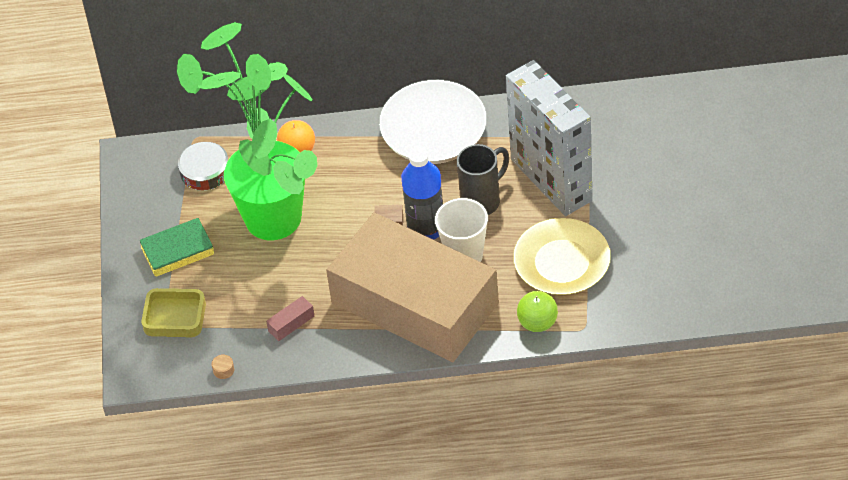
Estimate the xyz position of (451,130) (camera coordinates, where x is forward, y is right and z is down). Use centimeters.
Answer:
(422.6, 4.7, -18.6)

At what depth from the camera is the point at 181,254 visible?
13.359 ft

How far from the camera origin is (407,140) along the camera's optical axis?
421.8cm

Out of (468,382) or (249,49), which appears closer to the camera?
(249,49)

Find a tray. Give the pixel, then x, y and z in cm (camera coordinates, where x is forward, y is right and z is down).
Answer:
(173, 312), at (402.5, -40.6, 11.7)

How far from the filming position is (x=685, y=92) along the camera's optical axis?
4.251 meters

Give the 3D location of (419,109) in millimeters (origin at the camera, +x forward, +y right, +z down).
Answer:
(4252, -8, -223)

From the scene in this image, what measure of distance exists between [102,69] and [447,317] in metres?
0.964

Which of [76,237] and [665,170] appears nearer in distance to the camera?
[665,170]

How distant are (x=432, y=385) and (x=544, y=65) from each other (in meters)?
0.666

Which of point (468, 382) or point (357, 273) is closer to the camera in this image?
point (357, 273)

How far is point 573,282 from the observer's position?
4.004 meters

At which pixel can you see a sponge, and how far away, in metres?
(176, 247), 4.082 metres

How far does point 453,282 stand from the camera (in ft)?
12.848

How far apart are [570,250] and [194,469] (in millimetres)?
1021

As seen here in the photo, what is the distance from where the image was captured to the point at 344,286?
12.976 feet

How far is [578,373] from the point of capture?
4.773 metres

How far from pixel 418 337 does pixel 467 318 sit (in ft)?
0.290

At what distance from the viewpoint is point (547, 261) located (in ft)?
13.248
